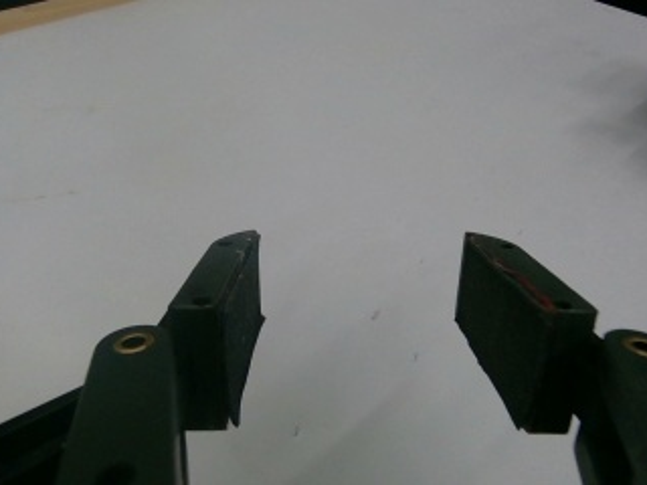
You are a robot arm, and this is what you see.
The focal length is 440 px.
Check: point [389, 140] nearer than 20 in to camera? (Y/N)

Y.

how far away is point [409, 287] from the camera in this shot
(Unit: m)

Around 0.183 m.

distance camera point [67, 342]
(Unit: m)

I'd say 0.157 m.

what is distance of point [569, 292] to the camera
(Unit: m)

I'd say 0.076 m.

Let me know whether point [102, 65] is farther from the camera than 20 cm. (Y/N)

Y.

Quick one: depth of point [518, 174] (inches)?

Close to 9.2 in.

